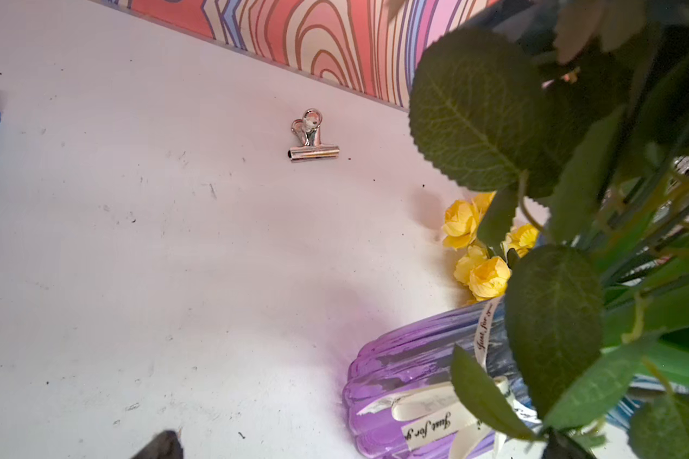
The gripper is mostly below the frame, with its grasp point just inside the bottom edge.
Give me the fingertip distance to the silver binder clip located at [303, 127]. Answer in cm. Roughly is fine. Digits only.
39
